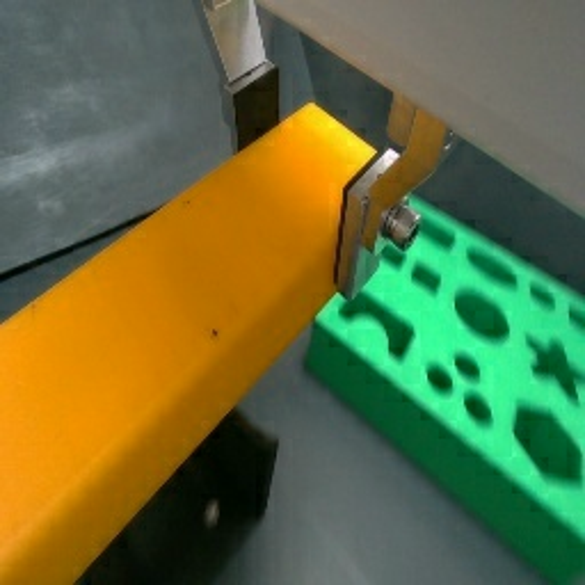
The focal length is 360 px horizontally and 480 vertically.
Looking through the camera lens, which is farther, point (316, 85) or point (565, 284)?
point (316, 85)

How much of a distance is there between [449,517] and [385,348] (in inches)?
4.27

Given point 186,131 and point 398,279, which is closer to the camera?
point 398,279

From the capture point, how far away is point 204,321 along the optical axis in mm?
97

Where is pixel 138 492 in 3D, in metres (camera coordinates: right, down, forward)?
(-0.039, 0.039, 0.093)

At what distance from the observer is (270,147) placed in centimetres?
12.9

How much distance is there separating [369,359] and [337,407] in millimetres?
52

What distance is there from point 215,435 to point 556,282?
0.448 m

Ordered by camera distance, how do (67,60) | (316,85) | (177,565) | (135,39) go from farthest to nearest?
(316,85)
(135,39)
(67,60)
(177,565)

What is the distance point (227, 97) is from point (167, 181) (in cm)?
34.3

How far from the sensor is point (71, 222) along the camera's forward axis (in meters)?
0.374

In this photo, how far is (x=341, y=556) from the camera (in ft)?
0.812

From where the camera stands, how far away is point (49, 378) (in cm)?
8.8

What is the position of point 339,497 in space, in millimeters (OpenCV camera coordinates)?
(41, 117, 271)

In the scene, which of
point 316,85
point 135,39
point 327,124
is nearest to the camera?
point 327,124

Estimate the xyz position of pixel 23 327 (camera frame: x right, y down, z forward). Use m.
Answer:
(-0.069, 0.007, 0.094)

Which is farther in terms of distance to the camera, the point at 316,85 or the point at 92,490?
the point at 316,85

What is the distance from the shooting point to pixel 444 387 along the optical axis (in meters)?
0.296

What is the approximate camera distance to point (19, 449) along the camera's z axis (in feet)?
0.264

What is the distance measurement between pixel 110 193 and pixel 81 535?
0.374 metres

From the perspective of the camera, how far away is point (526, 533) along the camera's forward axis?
0.834 ft

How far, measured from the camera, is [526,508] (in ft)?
0.810

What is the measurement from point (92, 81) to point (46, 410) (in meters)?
0.412
